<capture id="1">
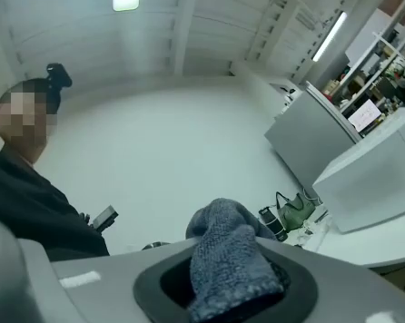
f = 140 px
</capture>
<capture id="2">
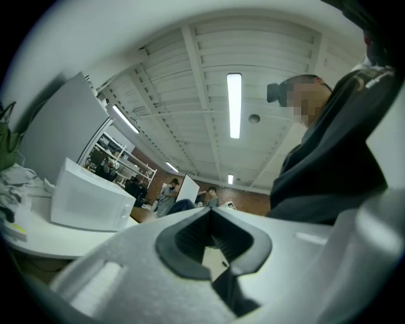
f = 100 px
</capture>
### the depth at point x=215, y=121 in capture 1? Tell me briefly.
From the lens, point x=215, y=121 in capture 1 is about 1253mm away.

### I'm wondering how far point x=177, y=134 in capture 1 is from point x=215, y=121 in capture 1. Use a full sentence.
distance from point x=215, y=121 in capture 1 to point x=177, y=134 in capture 1 is roughly 383mm

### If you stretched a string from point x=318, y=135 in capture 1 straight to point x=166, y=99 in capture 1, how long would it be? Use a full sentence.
A straight line from point x=318, y=135 in capture 1 to point x=166, y=99 in capture 1 would be 1360mm long.

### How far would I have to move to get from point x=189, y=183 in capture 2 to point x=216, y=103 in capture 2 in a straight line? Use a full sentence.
From point x=189, y=183 in capture 2 to point x=216, y=103 in capture 2 it is 1949mm.

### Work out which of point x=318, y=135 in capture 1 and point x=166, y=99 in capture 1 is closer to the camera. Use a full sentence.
In the comparison between point x=318, y=135 in capture 1 and point x=166, y=99 in capture 1, the closer to the camera is point x=318, y=135 in capture 1.

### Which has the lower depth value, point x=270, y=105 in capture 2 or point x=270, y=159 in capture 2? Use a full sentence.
Between point x=270, y=159 in capture 2 and point x=270, y=105 in capture 2, the nearer to the camera turns out to be point x=270, y=105 in capture 2.

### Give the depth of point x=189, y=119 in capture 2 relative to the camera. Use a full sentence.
Relative to the camera, point x=189, y=119 in capture 2 sits at a depth of 2266mm.

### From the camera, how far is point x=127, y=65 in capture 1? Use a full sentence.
Looking through the camera, point x=127, y=65 in capture 1 is about 1339mm away.

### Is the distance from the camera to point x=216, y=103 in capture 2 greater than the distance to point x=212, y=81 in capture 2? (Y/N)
Y

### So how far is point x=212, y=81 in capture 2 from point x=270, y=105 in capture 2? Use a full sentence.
Measured point to point, point x=212, y=81 in capture 2 and point x=270, y=105 in capture 2 are 1096mm apart.

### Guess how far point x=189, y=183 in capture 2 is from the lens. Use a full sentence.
The camera sees point x=189, y=183 in capture 2 at a depth of 2379mm.

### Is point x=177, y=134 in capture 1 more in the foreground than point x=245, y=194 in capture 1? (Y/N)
N

